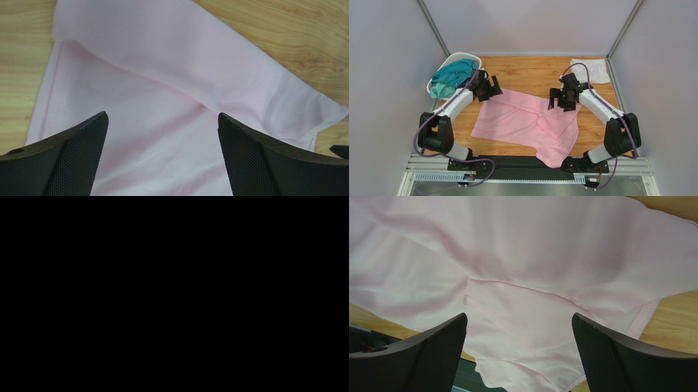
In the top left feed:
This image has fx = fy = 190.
1. How far must I translate sideways so my jaws align with the pink cloth at pixel 158,85? Report lengths in centimetres.
left 0.6cm
2. Distance of the pink cloth at pixel 158,85 from the lens? Report lengths in centimetres.
about 25.1cm
